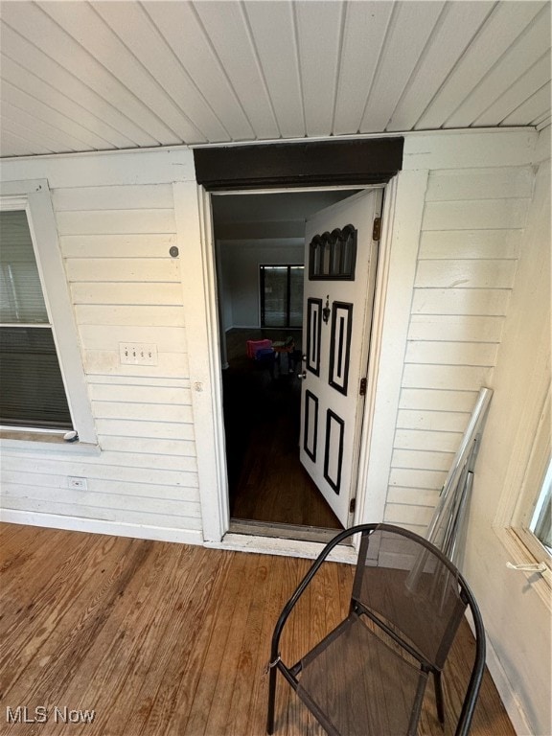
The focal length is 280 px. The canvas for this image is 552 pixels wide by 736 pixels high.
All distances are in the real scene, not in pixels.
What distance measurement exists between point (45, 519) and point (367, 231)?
2.74 m

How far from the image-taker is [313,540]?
5.86 feet

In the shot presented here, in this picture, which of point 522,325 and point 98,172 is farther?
point 98,172

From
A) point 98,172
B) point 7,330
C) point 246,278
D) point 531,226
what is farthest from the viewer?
point 246,278

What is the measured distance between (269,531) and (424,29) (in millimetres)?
2250

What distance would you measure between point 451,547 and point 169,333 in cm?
180

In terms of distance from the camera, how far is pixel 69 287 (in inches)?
59.9

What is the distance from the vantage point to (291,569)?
1682 millimetres

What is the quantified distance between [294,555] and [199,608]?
23.2 inches

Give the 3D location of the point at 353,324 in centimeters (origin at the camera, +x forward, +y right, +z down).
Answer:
(158, 43, -24)

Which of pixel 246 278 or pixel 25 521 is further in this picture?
pixel 246 278

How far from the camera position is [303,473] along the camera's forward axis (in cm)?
243

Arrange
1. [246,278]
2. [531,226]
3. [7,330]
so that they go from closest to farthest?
1. [531,226]
2. [7,330]
3. [246,278]

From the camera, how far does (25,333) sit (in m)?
1.70

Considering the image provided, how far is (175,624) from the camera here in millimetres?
1413

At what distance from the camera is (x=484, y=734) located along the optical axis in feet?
3.45

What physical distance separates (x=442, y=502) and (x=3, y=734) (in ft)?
6.53

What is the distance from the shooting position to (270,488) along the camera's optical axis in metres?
2.27

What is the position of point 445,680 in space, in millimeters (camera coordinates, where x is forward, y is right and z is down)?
(1213, 722, 1335)

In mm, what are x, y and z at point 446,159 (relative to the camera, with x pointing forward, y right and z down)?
(1163, 696, -853)

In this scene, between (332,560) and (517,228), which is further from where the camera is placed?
(332,560)

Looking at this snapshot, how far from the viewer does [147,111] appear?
3.39 ft

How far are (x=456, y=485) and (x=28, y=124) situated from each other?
7.87 feet
